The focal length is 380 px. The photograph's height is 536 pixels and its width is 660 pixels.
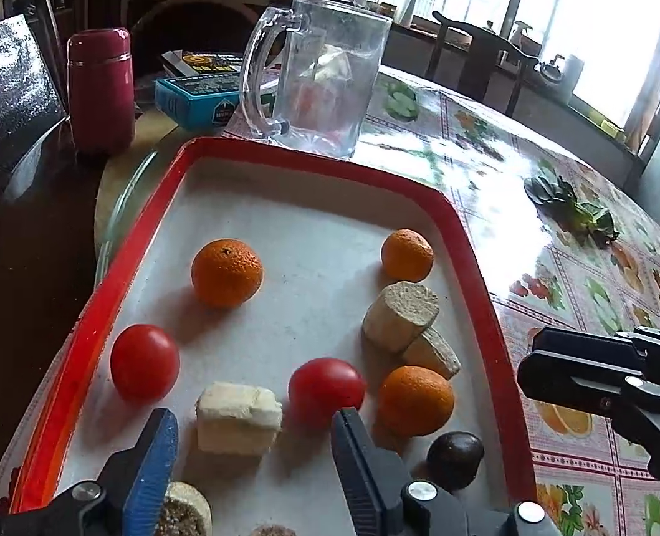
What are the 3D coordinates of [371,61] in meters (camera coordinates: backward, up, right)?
(-0.285, 0.171, 0.042)

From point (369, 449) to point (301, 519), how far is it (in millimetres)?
68

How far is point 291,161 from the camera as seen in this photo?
0.951 feet

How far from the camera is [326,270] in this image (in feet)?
0.782

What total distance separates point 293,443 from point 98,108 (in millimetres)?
351

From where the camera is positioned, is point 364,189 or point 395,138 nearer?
point 364,189

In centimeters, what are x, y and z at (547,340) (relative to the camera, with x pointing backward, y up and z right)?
(-15.8, -3.0, 10.4)

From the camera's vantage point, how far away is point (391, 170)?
0.381 m

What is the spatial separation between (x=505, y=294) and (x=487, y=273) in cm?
2.3

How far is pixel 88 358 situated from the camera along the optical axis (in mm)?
134

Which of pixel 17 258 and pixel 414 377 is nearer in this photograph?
pixel 414 377

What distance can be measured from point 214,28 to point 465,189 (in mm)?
1520

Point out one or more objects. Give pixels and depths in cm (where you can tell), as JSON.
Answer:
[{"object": "maroon flask", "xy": [101, 90], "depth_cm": 29.6}, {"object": "blue box", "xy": [198, 93], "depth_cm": 33.8}, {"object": "red-rimmed white tray", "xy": [334, 252], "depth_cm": 25.4}, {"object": "dark round fruit", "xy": [455, 459], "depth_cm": 14.8}, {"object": "clear glass mug", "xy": [323, 78]}]

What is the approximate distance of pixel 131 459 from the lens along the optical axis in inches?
2.97

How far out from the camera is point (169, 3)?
131.9 centimetres

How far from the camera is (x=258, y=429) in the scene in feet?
0.423

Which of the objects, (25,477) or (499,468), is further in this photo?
(499,468)

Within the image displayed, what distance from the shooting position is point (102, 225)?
0.854ft
